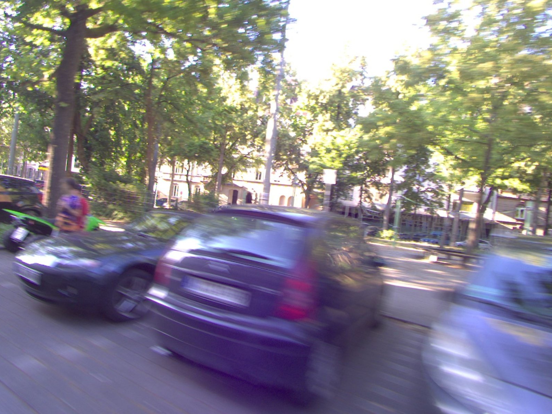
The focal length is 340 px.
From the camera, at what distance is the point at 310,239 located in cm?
272

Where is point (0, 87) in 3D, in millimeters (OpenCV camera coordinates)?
(-14406, -6009, 18079)

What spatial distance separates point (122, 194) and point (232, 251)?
1393cm

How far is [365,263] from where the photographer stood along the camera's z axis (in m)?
3.93

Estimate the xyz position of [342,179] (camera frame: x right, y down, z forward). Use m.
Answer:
(4.50, -1.78, 23.17)

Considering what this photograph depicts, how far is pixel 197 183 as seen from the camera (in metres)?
54.6

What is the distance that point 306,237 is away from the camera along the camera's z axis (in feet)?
8.74

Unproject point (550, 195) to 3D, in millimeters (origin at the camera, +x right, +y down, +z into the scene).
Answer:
(27020, -1134, 33399)

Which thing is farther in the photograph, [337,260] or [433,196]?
[433,196]

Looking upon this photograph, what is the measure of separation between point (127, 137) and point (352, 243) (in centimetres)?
2406

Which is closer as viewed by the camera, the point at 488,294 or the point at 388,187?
the point at 488,294

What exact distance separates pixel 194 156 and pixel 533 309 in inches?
959

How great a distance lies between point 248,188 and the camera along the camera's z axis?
51.4 m

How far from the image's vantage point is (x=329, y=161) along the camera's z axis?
75.2 feet

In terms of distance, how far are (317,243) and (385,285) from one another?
2.27 metres

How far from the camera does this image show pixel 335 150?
25.0 metres

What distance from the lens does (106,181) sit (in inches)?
663

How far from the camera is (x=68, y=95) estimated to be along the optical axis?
29.0 ft

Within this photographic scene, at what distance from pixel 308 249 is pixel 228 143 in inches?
1715

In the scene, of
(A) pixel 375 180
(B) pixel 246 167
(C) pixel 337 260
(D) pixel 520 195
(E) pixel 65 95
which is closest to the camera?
(C) pixel 337 260

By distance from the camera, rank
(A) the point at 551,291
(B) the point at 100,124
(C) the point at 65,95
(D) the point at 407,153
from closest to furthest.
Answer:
(A) the point at 551,291
(C) the point at 65,95
(D) the point at 407,153
(B) the point at 100,124

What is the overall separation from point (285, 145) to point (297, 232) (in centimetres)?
3025

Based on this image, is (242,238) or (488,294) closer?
(488,294)
